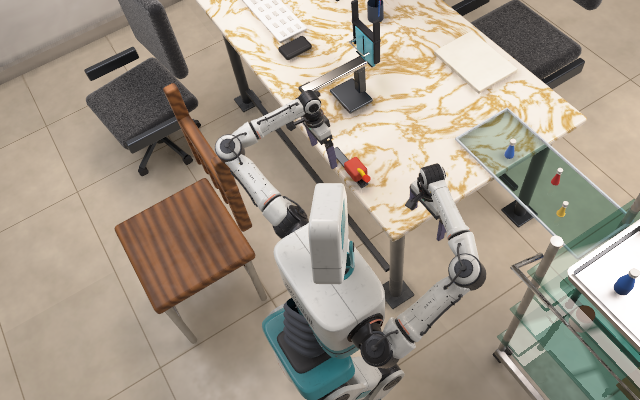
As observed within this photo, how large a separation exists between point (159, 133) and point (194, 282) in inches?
35.89

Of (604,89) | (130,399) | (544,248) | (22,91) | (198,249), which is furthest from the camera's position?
(22,91)

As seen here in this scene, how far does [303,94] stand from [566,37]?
1.820 metres

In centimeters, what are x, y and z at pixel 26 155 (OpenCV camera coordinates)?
(-176.0, -26.7, 349.5)

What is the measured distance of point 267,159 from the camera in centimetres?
330.3

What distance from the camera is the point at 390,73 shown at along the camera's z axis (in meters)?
2.532

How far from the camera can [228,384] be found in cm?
263.6

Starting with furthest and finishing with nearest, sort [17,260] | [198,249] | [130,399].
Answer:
[17,260] → [130,399] → [198,249]

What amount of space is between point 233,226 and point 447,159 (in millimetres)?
929

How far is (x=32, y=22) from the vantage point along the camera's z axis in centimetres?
372.5

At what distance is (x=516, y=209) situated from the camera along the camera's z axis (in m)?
2.909

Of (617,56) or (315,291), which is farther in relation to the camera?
(617,56)

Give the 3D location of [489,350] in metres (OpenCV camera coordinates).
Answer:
(0.757, 0.673, 2.605)

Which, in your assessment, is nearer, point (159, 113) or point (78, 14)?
point (159, 113)

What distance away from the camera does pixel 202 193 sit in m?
2.586

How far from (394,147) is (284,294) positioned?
97.6cm

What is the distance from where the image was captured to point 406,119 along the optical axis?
238.6 centimetres

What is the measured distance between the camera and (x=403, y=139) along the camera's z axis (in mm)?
2332

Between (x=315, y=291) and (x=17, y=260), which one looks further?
(x=17, y=260)

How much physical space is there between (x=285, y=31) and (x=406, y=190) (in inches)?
40.67

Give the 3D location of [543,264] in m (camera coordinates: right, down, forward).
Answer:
(0.691, 0.199, 1.802)

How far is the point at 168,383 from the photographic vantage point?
104.91 inches

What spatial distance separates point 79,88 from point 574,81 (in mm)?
3056
